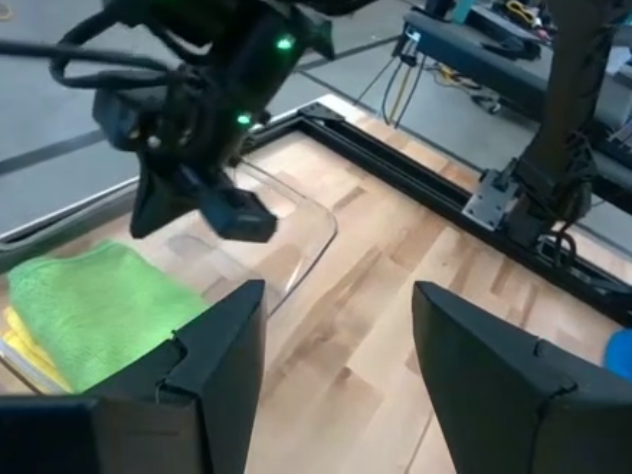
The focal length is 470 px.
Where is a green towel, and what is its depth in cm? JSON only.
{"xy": [100, 306], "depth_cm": 34.2}
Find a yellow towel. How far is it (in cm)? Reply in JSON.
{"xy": [16, 336], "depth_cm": 32.2}
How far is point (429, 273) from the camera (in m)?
0.56
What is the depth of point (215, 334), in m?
0.08
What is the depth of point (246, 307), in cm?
8.9
